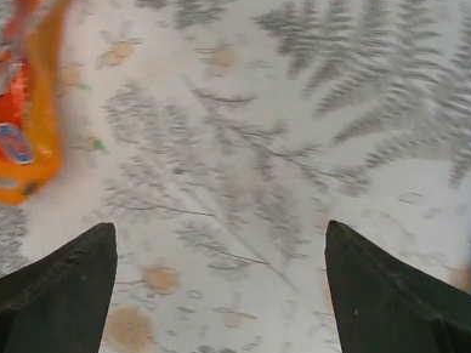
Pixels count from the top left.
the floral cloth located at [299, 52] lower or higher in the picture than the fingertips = higher
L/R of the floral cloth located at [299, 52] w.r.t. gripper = right
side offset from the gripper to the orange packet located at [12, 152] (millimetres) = 113 to the left
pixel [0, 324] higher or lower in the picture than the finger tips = lower
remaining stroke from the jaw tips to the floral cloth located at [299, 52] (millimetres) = 139
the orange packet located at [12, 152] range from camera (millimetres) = 254
